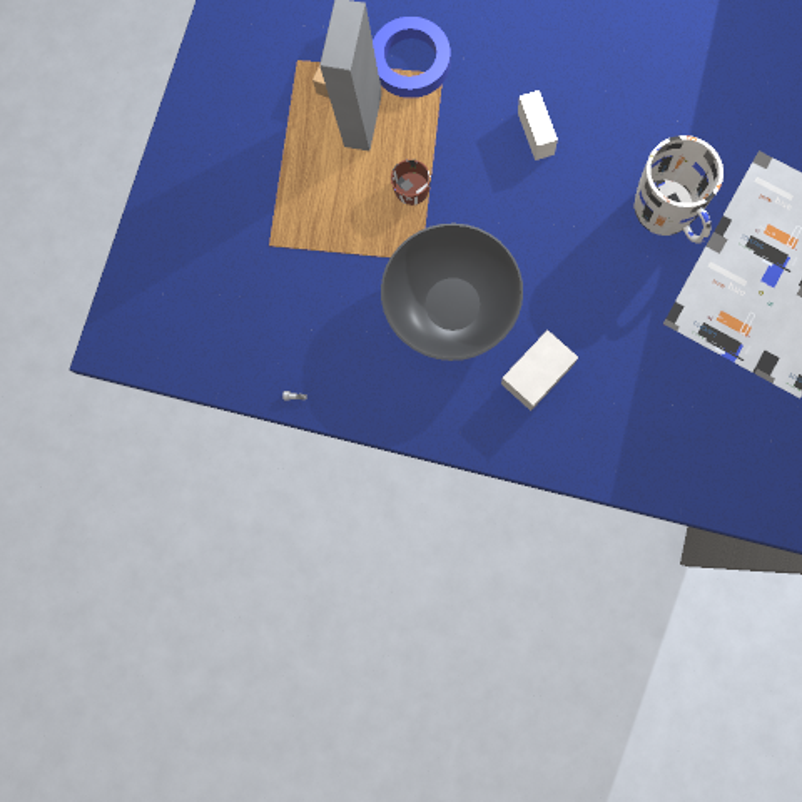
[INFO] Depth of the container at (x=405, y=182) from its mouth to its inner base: 1.3 inches
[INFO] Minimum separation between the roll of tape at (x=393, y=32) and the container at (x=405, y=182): 4.5 inches
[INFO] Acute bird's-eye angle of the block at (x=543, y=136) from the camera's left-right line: 73°
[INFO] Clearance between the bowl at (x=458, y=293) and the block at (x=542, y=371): 1.4 inches
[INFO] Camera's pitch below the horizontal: 79°
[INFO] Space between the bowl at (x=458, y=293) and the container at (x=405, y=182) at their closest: 2.5 inches
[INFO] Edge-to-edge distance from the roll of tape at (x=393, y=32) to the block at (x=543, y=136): 4.6 inches
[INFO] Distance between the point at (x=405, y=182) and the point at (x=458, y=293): 7.1 inches
